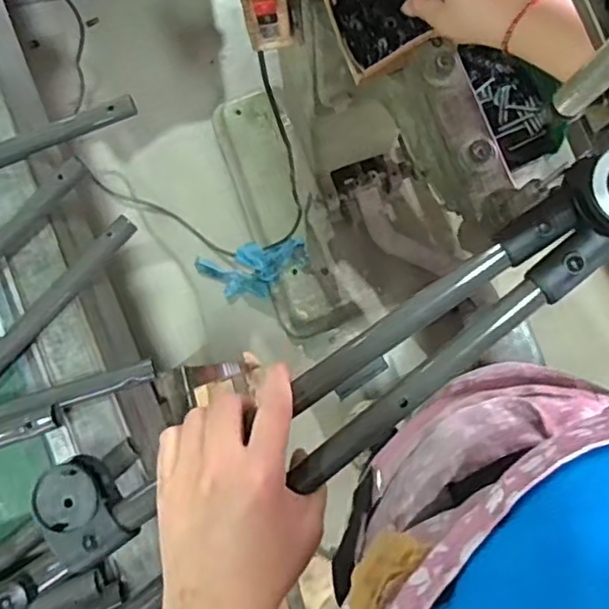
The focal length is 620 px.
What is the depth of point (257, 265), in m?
1.296
